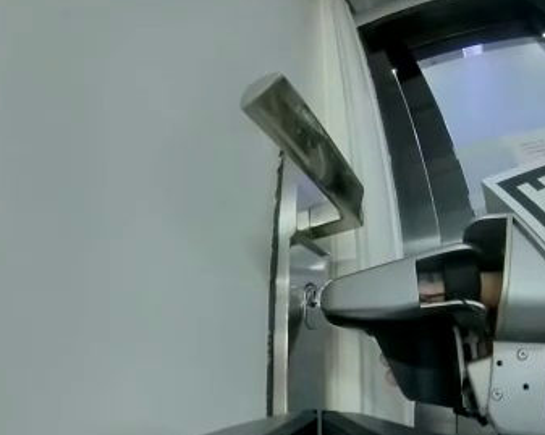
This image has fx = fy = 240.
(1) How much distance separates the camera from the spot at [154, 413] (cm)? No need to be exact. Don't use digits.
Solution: Eight centimetres
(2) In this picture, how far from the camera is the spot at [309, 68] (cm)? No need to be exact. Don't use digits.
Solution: Thirty-nine centimetres
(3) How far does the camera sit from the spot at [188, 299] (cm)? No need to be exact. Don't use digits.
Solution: Twelve centimetres
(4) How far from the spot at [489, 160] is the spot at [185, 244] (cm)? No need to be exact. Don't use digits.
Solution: Eighty-one centimetres
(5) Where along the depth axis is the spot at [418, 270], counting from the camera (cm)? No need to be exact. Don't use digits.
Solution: Twelve centimetres
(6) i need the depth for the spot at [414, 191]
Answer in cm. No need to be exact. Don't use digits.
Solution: Fifty-nine centimetres
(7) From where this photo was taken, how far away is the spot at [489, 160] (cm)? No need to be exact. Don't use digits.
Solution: Fifty-six centimetres
